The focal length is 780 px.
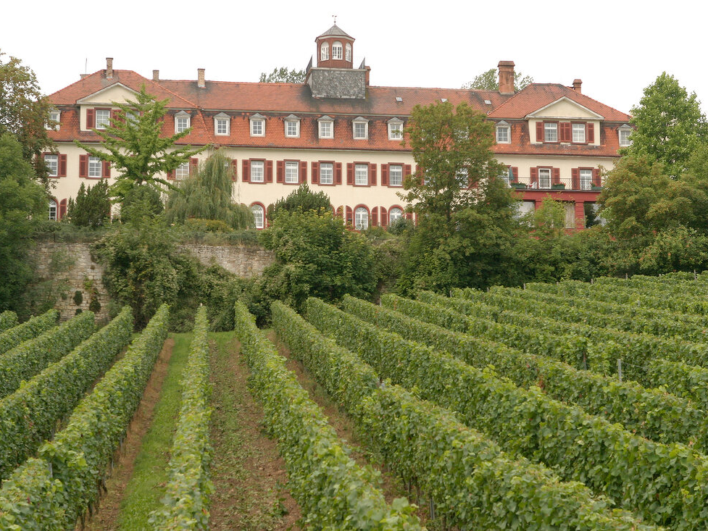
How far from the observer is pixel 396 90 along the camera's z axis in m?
49.4

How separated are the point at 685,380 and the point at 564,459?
12.9ft

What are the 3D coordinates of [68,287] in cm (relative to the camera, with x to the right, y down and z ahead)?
(-1188, 90, 3224)

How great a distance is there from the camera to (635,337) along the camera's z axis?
16.1 metres

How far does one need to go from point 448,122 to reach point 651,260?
10416 millimetres

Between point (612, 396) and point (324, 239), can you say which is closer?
point (612, 396)

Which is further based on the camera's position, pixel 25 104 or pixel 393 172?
pixel 393 172

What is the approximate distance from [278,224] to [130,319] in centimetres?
886

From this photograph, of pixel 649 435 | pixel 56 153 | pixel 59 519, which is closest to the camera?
pixel 59 519

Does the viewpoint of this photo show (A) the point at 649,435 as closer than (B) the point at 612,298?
Yes

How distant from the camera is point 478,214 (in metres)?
32.2

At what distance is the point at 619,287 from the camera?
28.1 m

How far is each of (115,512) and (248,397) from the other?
250 inches

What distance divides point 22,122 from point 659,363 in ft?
99.8

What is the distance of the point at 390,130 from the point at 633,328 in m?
29.0

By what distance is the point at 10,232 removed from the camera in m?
29.3

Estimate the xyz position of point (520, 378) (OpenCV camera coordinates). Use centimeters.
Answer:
(322, 218, 1500)

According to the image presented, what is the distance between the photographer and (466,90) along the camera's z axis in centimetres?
5036

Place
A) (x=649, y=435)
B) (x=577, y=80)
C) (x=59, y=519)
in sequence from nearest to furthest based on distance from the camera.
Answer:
(x=59, y=519) → (x=649, y=435) → (x=577, y=80)

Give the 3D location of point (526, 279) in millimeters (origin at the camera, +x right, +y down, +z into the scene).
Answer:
(7688, 646, 34672)

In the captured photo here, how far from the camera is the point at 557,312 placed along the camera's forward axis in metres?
22.8

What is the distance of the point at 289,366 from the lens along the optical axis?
21661mm

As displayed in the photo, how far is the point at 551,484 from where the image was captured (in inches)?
315
